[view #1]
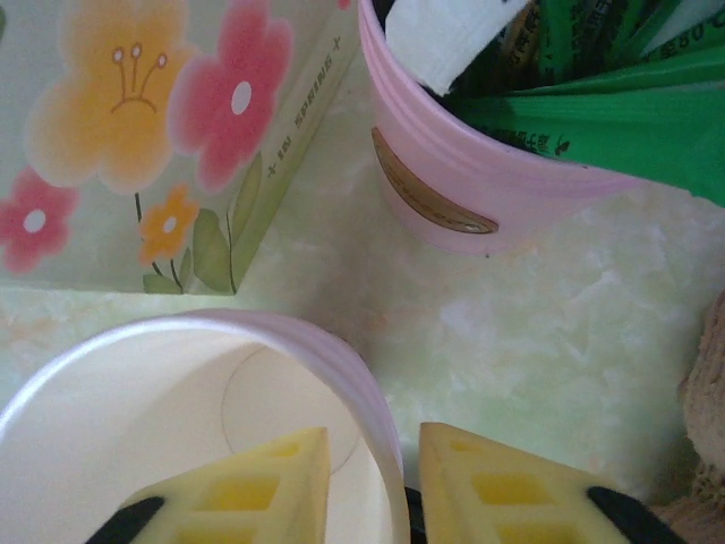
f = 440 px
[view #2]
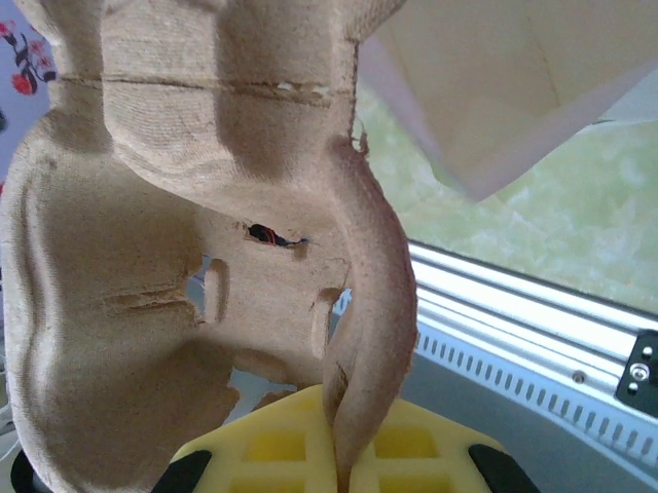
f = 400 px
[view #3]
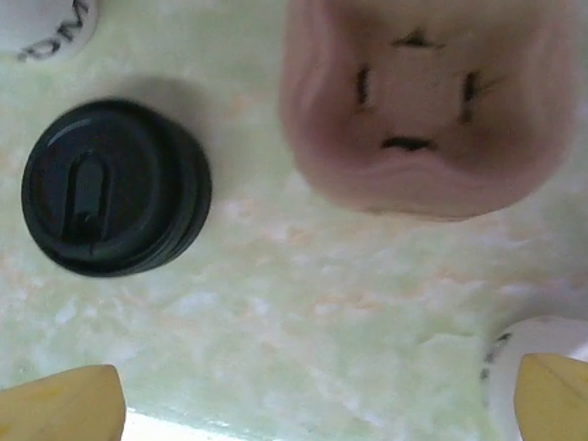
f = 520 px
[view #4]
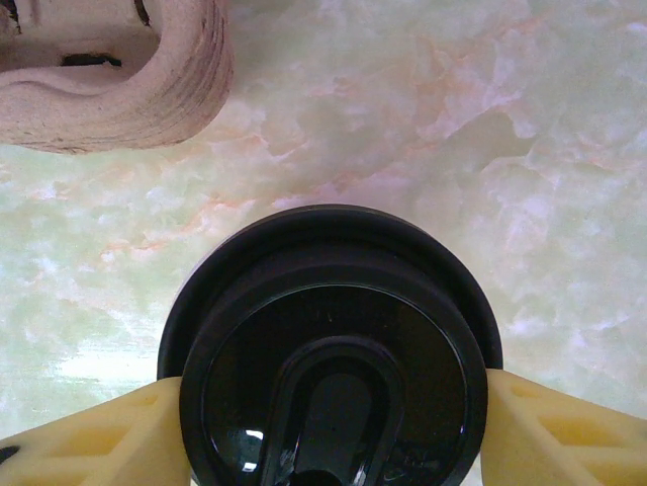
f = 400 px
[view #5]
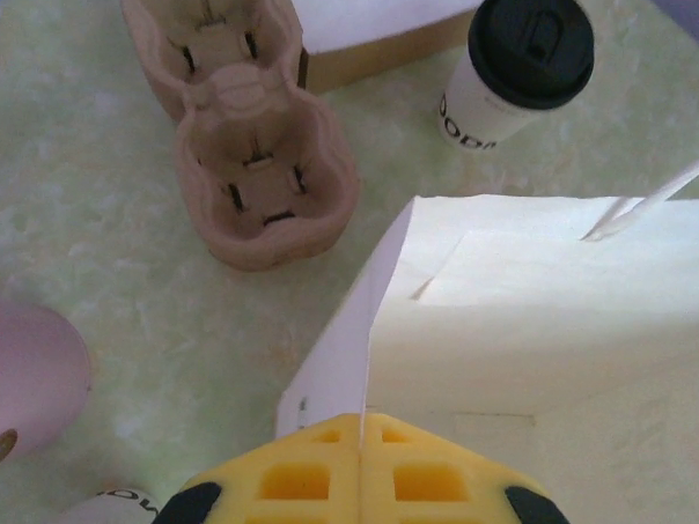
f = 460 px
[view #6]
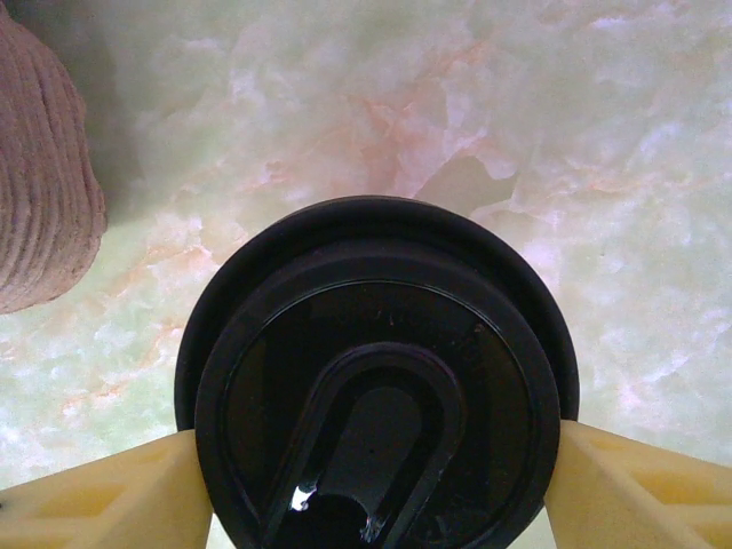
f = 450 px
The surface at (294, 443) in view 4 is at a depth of 8.4 cm.
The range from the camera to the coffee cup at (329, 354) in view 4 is 8.1 cm.
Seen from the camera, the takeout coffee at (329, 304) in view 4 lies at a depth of 8.2 cm.
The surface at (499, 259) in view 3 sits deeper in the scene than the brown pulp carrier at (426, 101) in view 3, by 4.7 cm.
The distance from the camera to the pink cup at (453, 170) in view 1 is 11.3 cm.
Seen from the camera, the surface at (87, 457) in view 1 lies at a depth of 10.8 cm.
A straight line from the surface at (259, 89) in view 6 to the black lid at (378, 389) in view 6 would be 16.2 cm long.
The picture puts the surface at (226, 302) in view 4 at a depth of 8.2 cm.
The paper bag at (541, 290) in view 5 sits 14.9 cm from the camera.
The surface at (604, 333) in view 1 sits 23.8 cm from the camera.
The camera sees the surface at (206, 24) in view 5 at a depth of 33.2 cm.
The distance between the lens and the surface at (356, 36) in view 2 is 6.5 cm.
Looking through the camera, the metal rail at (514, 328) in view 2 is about 41.2 cm away.
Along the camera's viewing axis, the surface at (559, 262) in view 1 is 24.2 cm out.
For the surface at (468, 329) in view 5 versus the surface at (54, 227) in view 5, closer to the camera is the surface at (468, 329) in view 5.
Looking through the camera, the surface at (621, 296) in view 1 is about 23.9 cm away.
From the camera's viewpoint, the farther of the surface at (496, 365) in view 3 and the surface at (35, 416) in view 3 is the surface at (496, 365) in view 3.
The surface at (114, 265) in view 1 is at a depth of 13.6 cm.
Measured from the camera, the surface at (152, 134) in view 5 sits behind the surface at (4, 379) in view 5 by 13.9 cm.
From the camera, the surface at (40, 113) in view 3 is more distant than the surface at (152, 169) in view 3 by 5.3 cm.
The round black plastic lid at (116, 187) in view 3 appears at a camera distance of 24.7 cm.
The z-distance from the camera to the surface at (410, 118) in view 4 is 20.6 cm.
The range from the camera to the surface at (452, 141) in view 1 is 9.9 cm.
